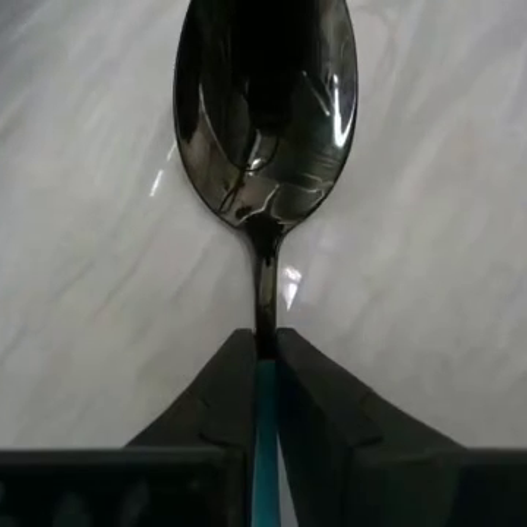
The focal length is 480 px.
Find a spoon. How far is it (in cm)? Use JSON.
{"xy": [267, 50], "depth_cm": 10.9}
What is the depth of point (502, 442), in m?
0.12
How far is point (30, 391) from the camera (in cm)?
12.0
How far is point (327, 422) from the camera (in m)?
0.07
